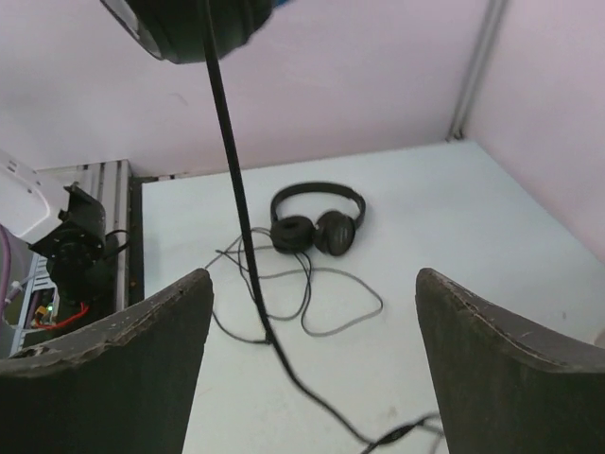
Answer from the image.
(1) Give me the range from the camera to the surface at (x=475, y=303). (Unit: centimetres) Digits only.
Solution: 10.3
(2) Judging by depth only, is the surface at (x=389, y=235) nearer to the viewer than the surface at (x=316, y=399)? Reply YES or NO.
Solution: NO
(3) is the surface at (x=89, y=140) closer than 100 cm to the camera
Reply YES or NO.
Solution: YES
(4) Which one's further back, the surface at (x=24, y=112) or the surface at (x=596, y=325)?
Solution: surface at (x=24, y=112)
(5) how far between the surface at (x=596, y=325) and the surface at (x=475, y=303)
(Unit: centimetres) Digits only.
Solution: 59.7
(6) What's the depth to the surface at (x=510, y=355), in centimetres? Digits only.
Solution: 7.4
